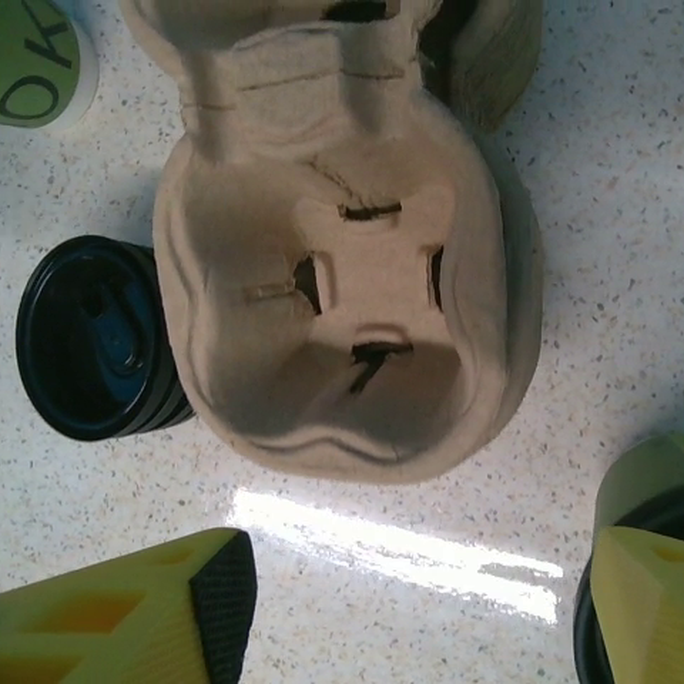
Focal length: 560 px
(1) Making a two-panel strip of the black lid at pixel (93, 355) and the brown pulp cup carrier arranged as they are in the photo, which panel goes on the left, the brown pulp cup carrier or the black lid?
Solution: The black lid
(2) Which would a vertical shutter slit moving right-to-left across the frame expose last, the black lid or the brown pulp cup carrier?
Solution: The black lid
